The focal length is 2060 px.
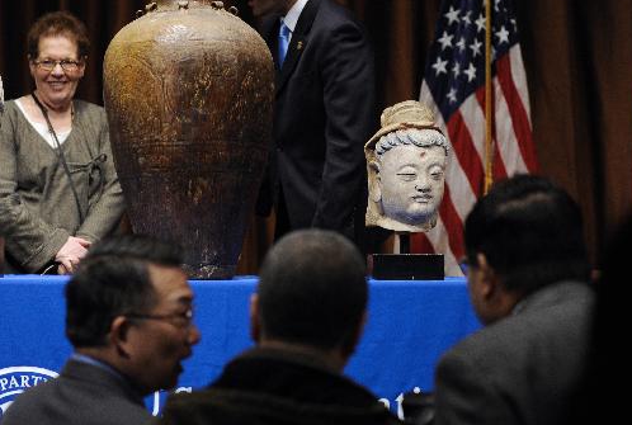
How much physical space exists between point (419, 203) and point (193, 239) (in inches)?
27.7

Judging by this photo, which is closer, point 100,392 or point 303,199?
point 100,392

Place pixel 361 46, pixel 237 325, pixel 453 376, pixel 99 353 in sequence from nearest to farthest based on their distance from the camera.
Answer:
pixel 453 376
pixel 99 353
pixel 237 325
pixel 361 46

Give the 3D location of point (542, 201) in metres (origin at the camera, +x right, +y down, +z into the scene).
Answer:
(0.38, -0.02, 3.49)

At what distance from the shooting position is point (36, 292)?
5644mm

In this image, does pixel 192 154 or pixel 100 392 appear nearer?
pixel 100 392

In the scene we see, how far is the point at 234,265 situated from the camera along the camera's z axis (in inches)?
249

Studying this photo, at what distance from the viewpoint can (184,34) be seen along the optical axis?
237 inches

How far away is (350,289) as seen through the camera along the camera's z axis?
302 centimetres

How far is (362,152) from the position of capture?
660 cm

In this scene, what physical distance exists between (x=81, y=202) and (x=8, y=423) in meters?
3.44

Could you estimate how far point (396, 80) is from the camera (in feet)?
32.9

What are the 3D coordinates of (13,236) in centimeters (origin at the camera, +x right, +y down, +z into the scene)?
(-96, 8, 656)

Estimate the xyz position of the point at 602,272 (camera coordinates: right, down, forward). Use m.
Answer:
(0.25, 0.05, 1.82)

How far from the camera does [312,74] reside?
265 inches

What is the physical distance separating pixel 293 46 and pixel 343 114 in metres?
0.34

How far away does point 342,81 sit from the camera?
6.63m

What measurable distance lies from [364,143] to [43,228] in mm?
1066

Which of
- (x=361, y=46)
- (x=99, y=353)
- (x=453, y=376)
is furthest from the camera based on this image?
(x=361, y=46)

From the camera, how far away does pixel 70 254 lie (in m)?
6.57

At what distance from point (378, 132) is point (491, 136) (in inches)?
109

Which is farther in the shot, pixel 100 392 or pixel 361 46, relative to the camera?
pixel 361 46

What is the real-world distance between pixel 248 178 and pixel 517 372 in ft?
10.7
